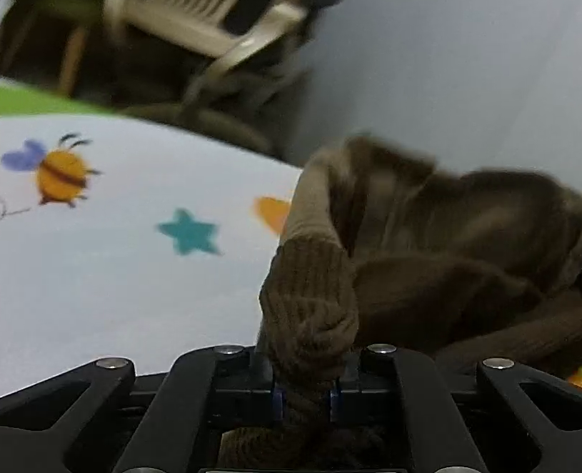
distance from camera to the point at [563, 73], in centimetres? 87.0 centimetres
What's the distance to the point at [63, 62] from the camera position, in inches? 60.7 inches
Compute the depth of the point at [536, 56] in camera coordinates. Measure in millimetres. 920 millimetres
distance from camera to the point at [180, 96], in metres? 1.516 metres
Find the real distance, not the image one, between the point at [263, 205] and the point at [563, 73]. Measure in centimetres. 73.7 centimetres
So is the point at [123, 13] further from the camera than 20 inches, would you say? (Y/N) Y
